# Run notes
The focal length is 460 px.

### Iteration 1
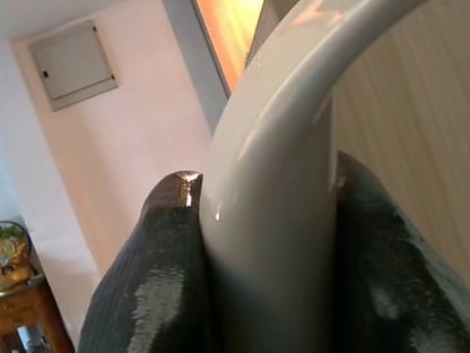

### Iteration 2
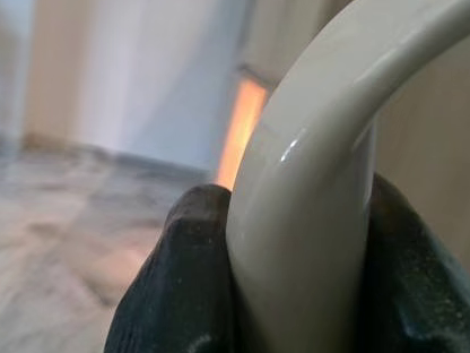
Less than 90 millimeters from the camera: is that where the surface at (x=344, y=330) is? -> Yes.
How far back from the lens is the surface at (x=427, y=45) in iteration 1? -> 988 millimeters.
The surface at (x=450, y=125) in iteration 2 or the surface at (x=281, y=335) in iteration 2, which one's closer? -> The surface at (x=281, y=335) in iteration 2.
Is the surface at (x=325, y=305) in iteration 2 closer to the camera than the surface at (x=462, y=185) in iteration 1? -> Yes.
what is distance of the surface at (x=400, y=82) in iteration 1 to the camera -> 987 millimeters.
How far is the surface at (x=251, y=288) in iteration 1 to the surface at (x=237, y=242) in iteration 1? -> 8 millimeters.
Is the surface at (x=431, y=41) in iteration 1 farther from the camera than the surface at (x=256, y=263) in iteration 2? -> Yes.
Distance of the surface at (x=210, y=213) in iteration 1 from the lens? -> 67 millimeters.
